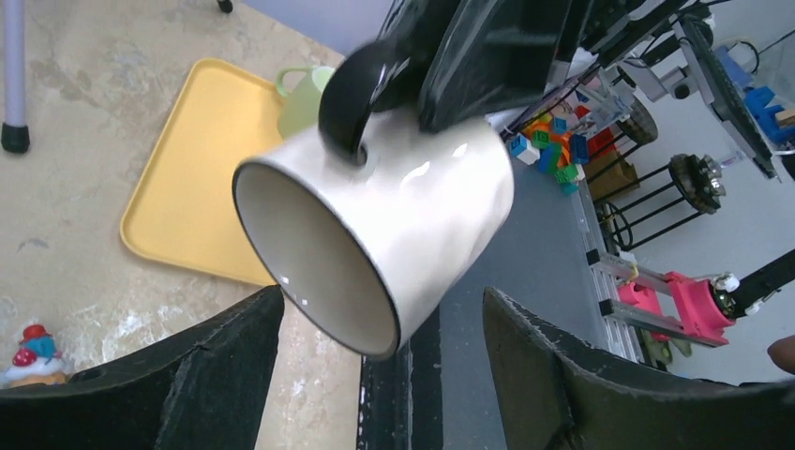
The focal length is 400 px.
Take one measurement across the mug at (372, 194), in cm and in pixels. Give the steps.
Actual span ≈ 7.2 cm
Opposite edges: (307, 129), (457, 280)
Apparent span = √((457 - 307)² + (280 - 129)²) = 213 px
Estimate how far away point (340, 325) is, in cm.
17.0
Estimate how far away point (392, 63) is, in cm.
10.9
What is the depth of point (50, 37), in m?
0.447
